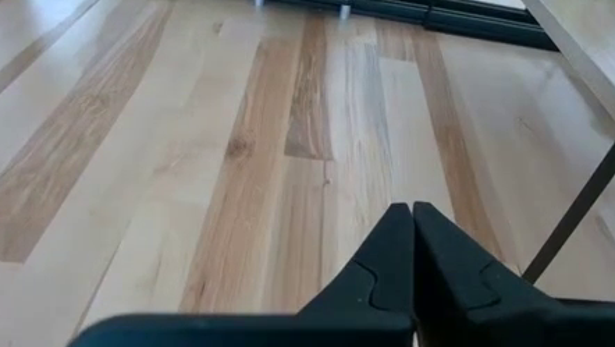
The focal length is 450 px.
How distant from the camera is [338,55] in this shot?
0.48 m

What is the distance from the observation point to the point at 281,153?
0.36 meters

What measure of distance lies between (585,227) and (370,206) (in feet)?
0.58

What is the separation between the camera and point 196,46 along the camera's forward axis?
46.2 centimetres

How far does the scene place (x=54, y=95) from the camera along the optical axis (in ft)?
1.25

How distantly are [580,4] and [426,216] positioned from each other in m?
0.29

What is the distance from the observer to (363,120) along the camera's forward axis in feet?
1.33

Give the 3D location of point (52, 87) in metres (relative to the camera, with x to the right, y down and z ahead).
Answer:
(-0.209, -0.072, 0.389)

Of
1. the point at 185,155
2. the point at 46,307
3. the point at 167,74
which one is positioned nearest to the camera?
the point at 46,307

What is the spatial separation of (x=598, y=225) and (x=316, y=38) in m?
0.34

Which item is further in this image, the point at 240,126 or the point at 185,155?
the point at 240,126

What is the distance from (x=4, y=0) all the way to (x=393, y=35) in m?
0.42

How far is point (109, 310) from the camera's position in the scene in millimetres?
257

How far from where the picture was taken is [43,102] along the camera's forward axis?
1.226ft

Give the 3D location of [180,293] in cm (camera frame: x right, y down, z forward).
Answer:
(-7.1, 6.8, 26.8)

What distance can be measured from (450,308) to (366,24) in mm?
530

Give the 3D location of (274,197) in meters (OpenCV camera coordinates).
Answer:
(-0.022, 0.017, 0.327)

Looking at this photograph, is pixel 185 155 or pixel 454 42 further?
pixel 454 42

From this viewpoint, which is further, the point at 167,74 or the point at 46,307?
the point at 167,74

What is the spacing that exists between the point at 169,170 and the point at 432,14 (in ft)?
1.31

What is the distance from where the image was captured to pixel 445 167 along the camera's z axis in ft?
1.21

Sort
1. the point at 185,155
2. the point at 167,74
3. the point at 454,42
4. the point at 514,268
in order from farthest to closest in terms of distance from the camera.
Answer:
the point at 454,42
the point at 167,74
the point at 185,155
the point at 514,268

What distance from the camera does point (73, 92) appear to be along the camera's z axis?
1.267 ft
